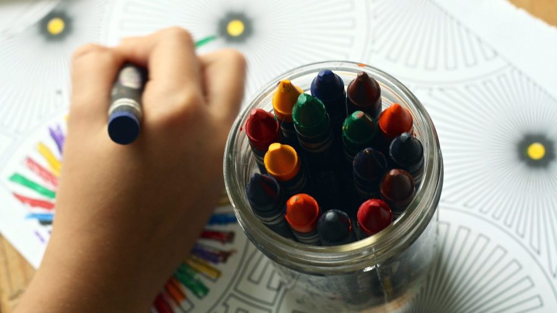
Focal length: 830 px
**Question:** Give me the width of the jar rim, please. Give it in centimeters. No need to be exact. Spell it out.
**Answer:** Seven centimetres

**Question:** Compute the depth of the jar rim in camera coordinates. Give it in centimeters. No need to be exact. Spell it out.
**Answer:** Twenty-eight centimetres

